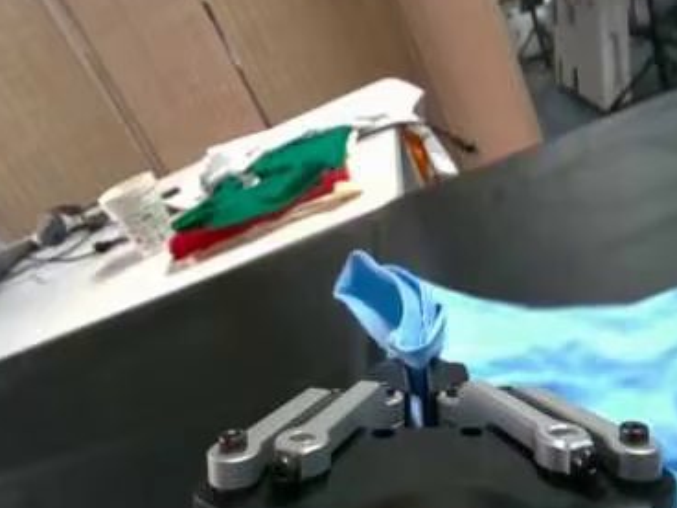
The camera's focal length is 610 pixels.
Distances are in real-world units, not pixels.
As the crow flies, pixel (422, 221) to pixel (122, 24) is 1.51 metres.
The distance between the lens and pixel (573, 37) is 2.64 metres.
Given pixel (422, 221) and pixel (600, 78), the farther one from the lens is pixel (600, 78).
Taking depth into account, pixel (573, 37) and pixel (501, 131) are 1.38 metres apart.
